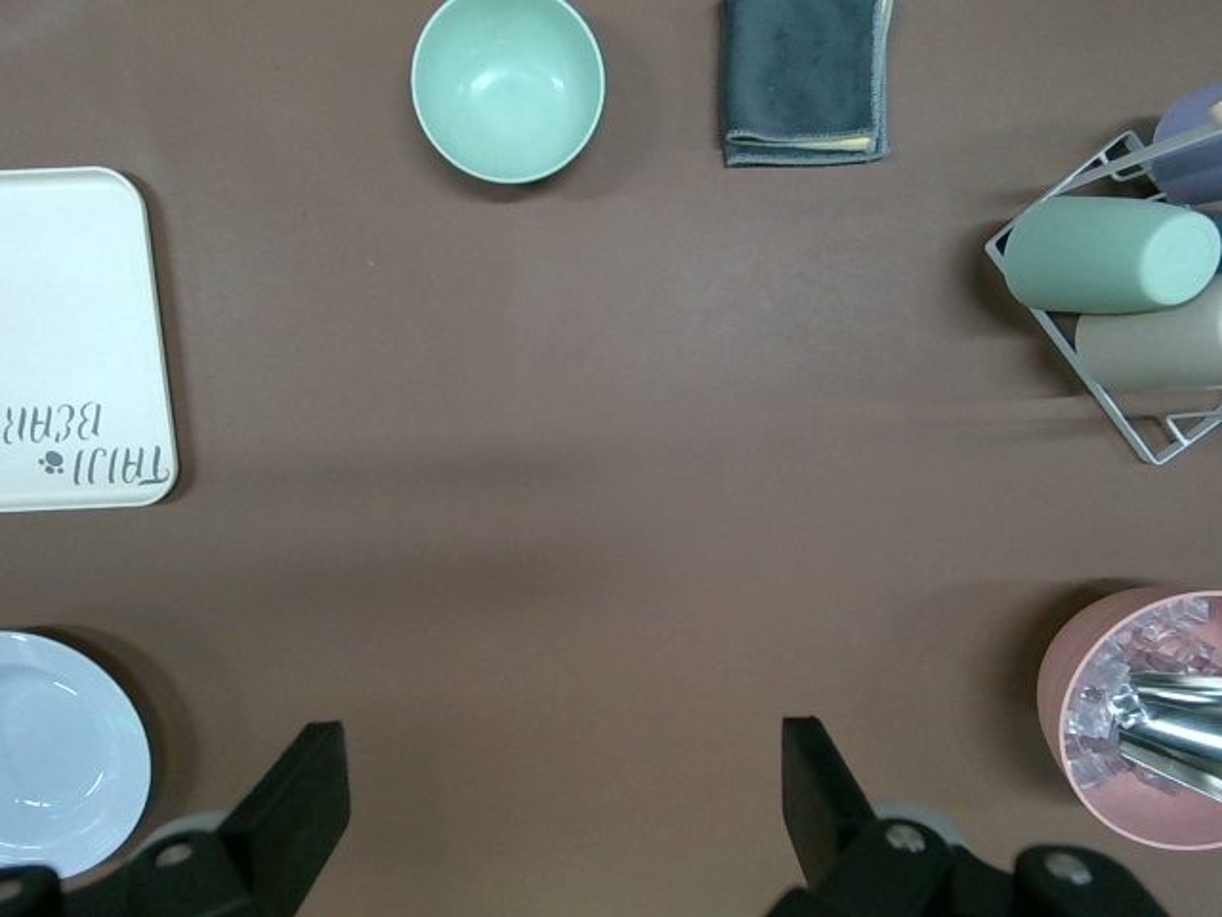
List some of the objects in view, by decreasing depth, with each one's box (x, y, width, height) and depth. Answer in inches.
white plate: [0, 630, 151, 247]; 24.7 in
white plate: [0, 168, 178, 344]; 23.7 in
white wire rack: [985, 132, 237, 332]; 23.1 in
silver metal scoop: [1109, 672, 113, 128]; 22.3 in
mint green bowl: [411, 0, 194, 183]; 21.8 in
folded blue-gray cloth: [722, 0, 172, 166]; 21.5 in
mint green cup: [1004, 197, 218, 116]; 18.5 in

